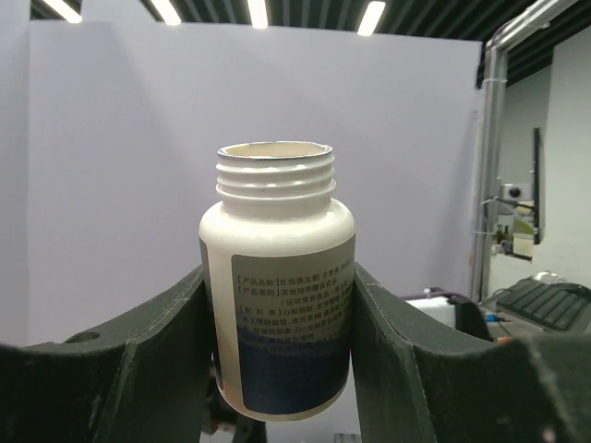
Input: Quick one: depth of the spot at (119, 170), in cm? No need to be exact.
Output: Its depth is about 77 cm.
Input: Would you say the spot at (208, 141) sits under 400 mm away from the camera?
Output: nope
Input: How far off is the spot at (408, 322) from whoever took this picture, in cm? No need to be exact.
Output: I'd say 9 cm.
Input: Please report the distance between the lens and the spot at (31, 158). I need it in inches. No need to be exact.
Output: It's roughly 30 in from the lens.
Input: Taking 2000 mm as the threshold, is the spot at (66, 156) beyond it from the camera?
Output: nope
